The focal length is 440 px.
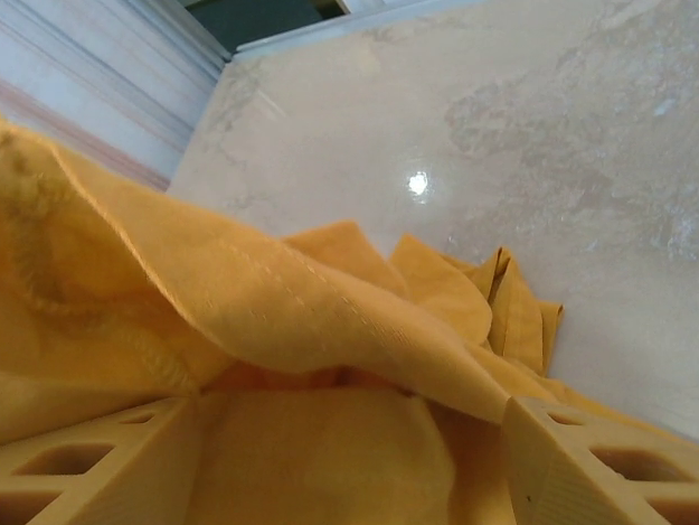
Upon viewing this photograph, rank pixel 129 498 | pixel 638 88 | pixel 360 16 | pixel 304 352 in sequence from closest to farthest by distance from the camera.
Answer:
pixel 129 498 < pixel 304 352 < pixel 638 88 < pixel 360 16

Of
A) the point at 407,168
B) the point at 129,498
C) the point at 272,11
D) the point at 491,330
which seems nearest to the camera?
the point at 129,498

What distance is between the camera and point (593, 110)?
34.9 cm

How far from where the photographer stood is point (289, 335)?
0.085 metres

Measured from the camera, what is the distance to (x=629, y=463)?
0.073 metres

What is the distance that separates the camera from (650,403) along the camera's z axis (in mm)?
261

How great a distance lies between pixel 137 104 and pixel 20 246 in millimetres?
715

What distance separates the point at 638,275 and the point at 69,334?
319 mm

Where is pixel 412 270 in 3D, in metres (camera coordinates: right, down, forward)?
(0.050, 0.006, 0.355)

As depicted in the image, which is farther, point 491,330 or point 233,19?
point 233,19

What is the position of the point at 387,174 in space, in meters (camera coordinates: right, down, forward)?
(0.038, -0.089, 0.445)

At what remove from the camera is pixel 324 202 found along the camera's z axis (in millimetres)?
478

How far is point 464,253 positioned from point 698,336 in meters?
0.161

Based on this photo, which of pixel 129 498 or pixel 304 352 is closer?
pixel 129 498

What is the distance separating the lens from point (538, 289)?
1.054ft

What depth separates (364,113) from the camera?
499 mm

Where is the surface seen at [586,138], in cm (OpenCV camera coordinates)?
(18.6, -9.8, 34.4)

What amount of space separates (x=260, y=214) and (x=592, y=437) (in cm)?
49.0

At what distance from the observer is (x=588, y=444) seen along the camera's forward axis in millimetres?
71

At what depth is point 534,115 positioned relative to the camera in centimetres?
37.8

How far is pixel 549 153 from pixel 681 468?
0.334 meters

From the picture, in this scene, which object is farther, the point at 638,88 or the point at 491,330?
the point at 638,88

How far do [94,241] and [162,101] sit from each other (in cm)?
73.5
